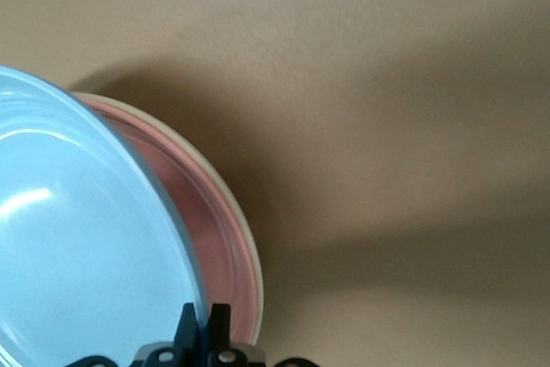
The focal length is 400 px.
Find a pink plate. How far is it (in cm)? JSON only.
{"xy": [207, 209], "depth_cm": 18.2}
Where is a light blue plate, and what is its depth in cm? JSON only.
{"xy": [39, 234], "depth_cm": 19.5}
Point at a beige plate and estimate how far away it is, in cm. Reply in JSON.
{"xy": [249, 245], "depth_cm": 17.6}
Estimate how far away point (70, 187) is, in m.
0.182
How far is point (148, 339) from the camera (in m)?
0.188
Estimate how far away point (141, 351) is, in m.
0.123
